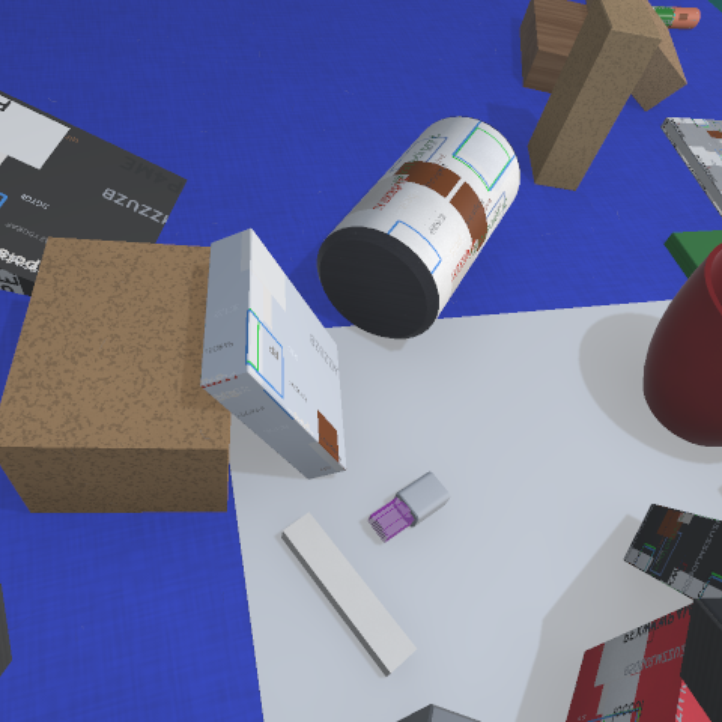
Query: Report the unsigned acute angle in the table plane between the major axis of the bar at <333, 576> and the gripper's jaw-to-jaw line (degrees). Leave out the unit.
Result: 49
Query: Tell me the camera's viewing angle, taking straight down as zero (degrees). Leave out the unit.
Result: 37
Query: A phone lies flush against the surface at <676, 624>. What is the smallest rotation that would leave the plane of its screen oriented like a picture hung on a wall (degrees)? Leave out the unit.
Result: 0
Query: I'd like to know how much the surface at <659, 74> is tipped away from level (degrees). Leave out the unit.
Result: 90
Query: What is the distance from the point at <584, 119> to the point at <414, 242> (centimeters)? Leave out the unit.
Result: 18.5
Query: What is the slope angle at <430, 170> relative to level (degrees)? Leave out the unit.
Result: 9
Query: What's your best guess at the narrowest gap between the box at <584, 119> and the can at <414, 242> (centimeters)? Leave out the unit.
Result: 6.5
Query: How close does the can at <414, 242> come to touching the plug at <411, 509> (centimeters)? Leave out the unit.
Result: 6.9
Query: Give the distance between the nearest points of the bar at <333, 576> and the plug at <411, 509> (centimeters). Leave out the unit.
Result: 1.9
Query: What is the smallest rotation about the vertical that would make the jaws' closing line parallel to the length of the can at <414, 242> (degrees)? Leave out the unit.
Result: 61
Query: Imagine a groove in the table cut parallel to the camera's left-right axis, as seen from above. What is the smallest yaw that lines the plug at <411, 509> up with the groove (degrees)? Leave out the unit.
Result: 37
